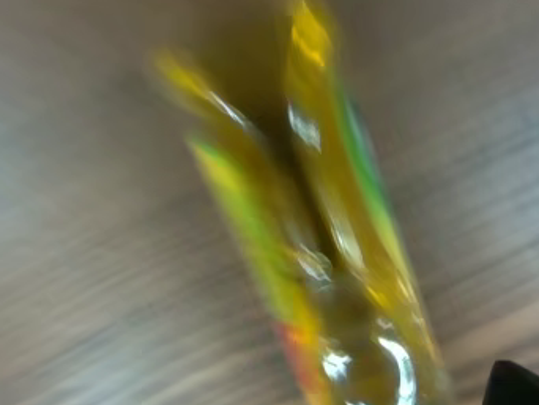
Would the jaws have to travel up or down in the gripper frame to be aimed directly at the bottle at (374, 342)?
down
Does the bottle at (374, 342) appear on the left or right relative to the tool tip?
right
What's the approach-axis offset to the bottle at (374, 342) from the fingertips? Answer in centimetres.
4.0 cm
